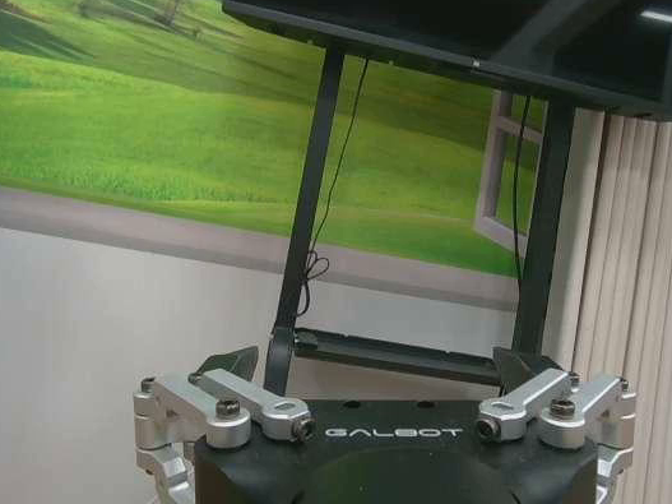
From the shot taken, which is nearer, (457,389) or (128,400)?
(128,400)

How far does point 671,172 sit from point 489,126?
42.6cm

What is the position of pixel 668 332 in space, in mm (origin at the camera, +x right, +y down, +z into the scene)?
(755, 183, 1102)

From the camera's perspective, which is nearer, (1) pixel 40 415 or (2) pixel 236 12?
(2) pixel 236 12

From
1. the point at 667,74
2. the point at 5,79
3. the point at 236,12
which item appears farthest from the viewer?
the point at 5,79

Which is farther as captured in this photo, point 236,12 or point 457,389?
point 457,389

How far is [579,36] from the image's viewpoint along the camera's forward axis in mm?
948

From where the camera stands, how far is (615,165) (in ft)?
3.596

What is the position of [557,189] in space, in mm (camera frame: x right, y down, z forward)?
(487, -137, 1073)

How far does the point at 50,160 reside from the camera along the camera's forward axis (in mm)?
1063

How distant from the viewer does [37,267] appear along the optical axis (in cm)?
106.1

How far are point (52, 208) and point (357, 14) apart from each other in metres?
0.742

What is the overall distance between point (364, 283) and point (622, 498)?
72.5 cm

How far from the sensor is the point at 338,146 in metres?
1.144

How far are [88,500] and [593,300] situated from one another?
1.171 metres

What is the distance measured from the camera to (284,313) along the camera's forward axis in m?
1.000

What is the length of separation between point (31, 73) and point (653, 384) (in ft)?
4.969

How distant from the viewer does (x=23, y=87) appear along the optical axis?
3.463 ft

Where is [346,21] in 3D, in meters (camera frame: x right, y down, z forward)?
(0.019, -0.422, 0.900)

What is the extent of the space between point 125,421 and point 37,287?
1.107ft

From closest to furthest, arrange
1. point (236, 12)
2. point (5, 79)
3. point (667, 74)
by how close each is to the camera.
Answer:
point (236, 12), point (667, 74), point (5, 79)

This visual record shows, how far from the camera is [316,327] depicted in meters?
1.140

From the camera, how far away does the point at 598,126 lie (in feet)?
3.616
